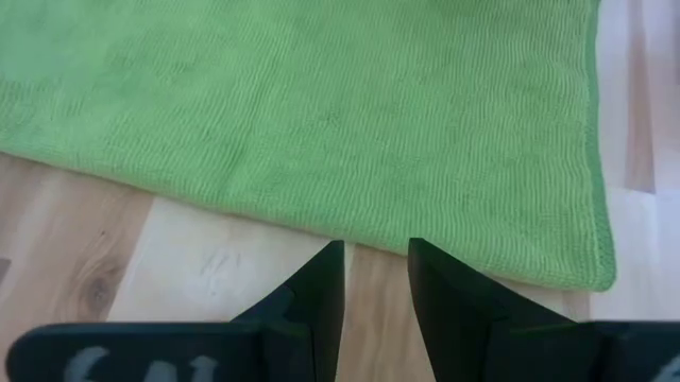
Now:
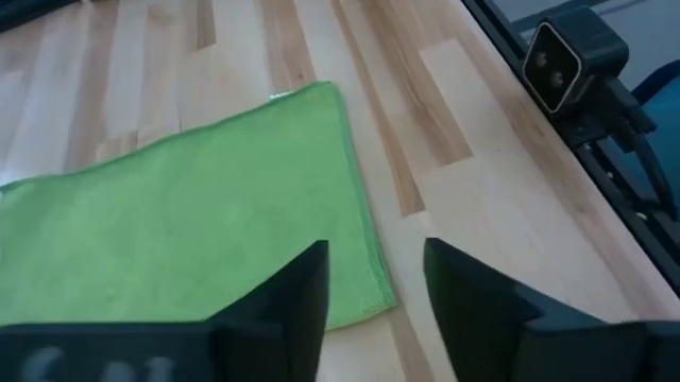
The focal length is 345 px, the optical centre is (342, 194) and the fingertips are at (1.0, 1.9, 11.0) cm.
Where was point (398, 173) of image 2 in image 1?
[636, 135]
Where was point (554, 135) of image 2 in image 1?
out of view
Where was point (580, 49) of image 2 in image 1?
out of view
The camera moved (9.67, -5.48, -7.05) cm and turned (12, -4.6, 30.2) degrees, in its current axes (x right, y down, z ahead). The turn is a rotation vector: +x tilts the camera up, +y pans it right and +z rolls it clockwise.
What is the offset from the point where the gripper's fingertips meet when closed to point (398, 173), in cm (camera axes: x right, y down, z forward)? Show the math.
In image 1: (636, 135)
Lens distortion: small
With the camera's turn undone = (636, 135) rotated by (-12, 4.6, -30.2) degrees = (613, 56)
Shift in x = 613 - 398 = 215 px
Pixels from centre = 613 - 342 = 271 px
Depth = (focal length * move right - pixels from centre * move ahead) / shift = (345 * 9.67 - 271 * (-7.05)) / 215 = (3336.15 - (-1910.55)) / 215 = 5246.7 / 215 = 24.4 cm
Right of the camera = (x - centre x) * depth / focal length = (398 - 342) * 24.4 / 345 = 4.0 cm
Down from the camera = (y - centre y) * depth / focal length = (173 - 194) * 24.4 / 345 = -1.5 cm
From the fingertips = (right, down, depth) - fingertips = (4.0, -1.5, 24.4) - (1.0, 1.9, 11.0) = (3.0, -3.4, 13.4) cm
Would closing now pinch that exact spot? no
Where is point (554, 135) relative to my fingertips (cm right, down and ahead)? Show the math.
In image 1: out of view, so can't triangulate
Depth: about 22.7 cm
Right of the camera = (x - centre x) * depth / focal length = (554 - 342) * 22.7 / 345 = 13.9 cm
Down from the camera = (y - centre y) * depth / focal length = (135 - 194) * 22.7 / 345 = -3.9 cm
From the fingertips = (right, down, depth) - fingertips = (13.9, -3.9, 22.7) - (1.0, 1.9, 11.0) = (12.9, -5.8, 11.7) cm
Would closing now pinch that exact spot? no
